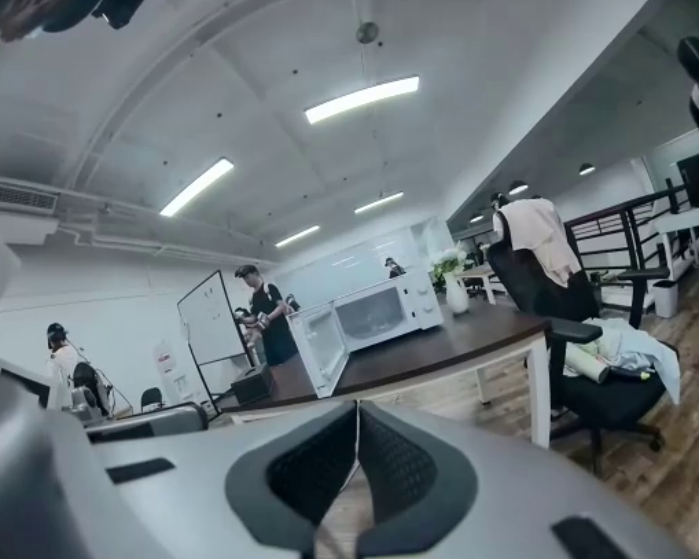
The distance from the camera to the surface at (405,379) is 53 cm.
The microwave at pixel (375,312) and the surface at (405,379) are 38 cm apart.
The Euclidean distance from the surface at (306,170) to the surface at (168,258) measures 322 cm.
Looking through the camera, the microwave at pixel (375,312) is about 88 cm away.
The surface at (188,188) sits 208 cm from the camera.
